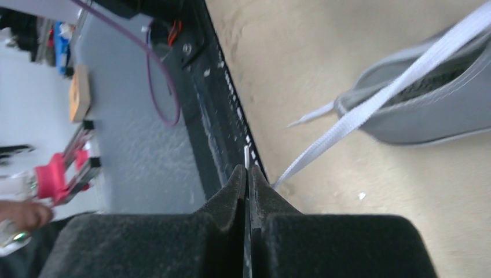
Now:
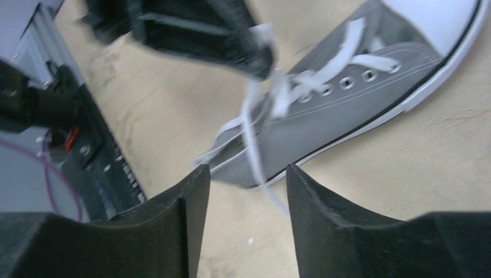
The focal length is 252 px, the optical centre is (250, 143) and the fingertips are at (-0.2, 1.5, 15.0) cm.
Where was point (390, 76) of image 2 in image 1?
out of view
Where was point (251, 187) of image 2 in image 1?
[391, 143]
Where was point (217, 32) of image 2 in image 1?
out of view
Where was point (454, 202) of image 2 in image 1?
out of view
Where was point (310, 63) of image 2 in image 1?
out of view
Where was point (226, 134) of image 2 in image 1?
[384, 71]
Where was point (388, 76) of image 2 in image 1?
out of view
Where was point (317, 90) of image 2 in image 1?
out of view
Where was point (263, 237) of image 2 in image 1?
[380, 198]
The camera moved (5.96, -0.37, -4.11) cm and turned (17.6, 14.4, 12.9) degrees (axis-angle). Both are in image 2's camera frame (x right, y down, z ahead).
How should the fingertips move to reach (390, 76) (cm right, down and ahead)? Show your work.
Match in image 1: out of view, so can't triangulate
Depth by eye ≈ 18.6 cm
Right of the camera ≈ 10.5 cm
Down from the camera ≈ -5.0 cm
From the fingertips = (right, down, depth) - fingertips = (10.5, -5.0, 18.6) - (-0.2, 1.5, 15.0) = (10.7, -6.5, 3.6) cm
Between the fingers? no
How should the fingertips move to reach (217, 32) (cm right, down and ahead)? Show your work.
Match in image 1: out of view, so can't triangulate
Depth by eye ≈ 14.3 cm
Right of the camera = (x - centre x) * depth / focal length = (217 - 250) * 14.3 / 252 = -1.9 cm
Down from the camera = (y - centre y) * depth / focal length = (32 - 143) * 14.3 / 252 = -6.3 cm
From the fingertips = (right, down, depth) - fingertips = (-1.9, -6.3, 14.3) - (-0.2, 1.5, 15.0) = (-1.7, -7.8, -0.7) cm
Between the fingers? no
